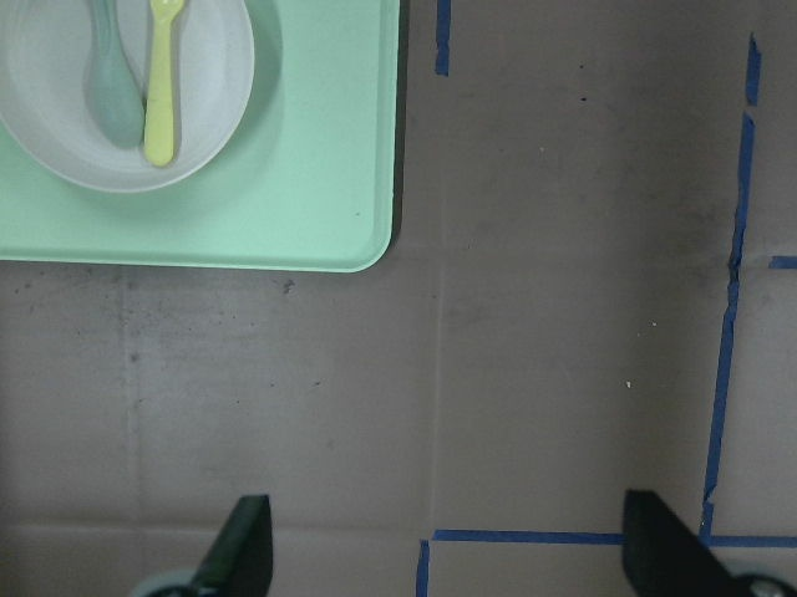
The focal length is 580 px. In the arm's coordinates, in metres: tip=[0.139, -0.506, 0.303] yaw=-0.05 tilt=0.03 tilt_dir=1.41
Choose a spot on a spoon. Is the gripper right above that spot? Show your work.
Spoon: at (115, 98)
Spot straight below the gripper: (418, 345)
Error right in the picture ≈ -0.221 m
Error up in the picture ≈ 0.193 m
Picture right, in the arm's axes = (cos(yaw), sin(yaw)) = (cos(-0.05), sin(-0.05)) = (0.999, -0.050)
Picture up, in the arm's axes = (-sin(yaw), cos(yaw)) = (0.050, 0.999)
Move = error right * picture right + error up * picture up = -0.221 * (0.999, -0.050) + 0.193 * (0.050, 0.999) = (-0.211, 0.204) m
New position = tip + move = (0.139, -0.506) + (-0.211, 0.204) = (-0.072, -0.302) m
Length of the move = sqrt((-0.211)^2 + 0.204^2) = 0.293 m
Lined up (within 0.02 m)? 0.293 >= 0.02, so no
